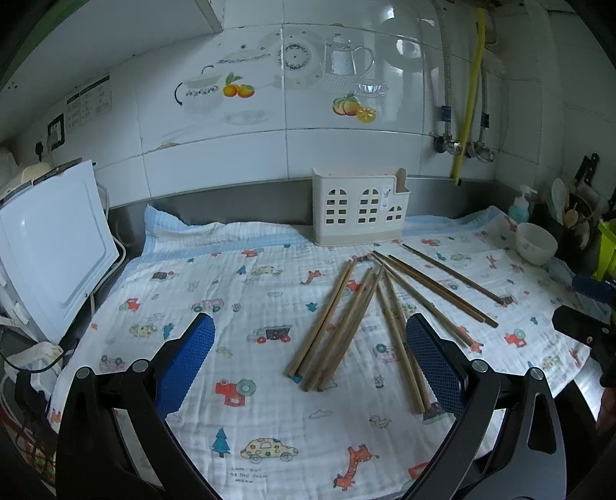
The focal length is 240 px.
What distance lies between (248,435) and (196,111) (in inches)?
21.29

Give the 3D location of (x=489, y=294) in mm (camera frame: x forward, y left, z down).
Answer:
(311, -302, 76)

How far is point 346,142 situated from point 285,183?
162mm

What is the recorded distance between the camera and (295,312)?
0.315 meters

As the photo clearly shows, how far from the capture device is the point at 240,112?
41.0 cm

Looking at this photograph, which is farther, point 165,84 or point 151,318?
point 165,84

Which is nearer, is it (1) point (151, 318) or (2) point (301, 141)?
(1) point (151, 318)

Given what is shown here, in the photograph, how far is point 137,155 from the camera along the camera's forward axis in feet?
1.314

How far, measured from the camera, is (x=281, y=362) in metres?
0.245

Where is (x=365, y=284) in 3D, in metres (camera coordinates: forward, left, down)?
(0.360, -0.086, 0.055)

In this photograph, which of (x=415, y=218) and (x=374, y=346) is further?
(x=415, y=218)

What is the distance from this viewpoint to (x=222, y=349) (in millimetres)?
258

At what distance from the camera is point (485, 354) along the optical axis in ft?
0.729

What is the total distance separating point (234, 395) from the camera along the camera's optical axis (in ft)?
0.672

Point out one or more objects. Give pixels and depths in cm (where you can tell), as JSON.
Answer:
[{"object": "white appliance", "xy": [50, 245]}, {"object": "patterned cloth", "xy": [239, 292], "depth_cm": 34.9}, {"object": "cream utensil holder", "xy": [358, 211], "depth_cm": 43.1}]

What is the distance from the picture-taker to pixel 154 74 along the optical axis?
1.042 feet

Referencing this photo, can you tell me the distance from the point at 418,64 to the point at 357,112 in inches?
8.62

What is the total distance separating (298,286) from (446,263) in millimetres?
282
